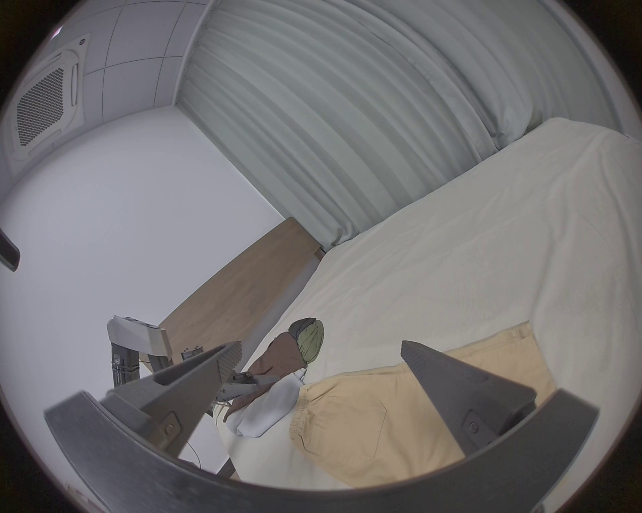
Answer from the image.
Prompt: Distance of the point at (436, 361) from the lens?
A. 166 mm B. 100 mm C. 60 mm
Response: C

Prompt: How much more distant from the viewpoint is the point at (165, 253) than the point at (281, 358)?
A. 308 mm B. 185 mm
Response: A

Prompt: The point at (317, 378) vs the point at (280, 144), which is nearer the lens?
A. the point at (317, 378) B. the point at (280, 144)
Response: A

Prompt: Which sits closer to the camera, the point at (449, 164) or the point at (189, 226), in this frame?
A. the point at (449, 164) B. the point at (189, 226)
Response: A

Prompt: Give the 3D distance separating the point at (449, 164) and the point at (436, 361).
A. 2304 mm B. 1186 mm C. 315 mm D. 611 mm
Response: B

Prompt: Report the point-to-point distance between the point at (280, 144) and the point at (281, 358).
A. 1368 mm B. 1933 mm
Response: A

